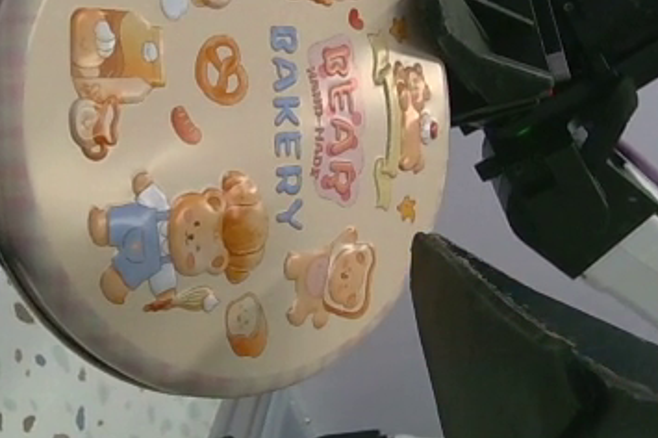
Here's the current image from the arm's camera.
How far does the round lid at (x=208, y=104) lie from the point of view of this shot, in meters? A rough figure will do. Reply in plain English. It's 0.16 m away.
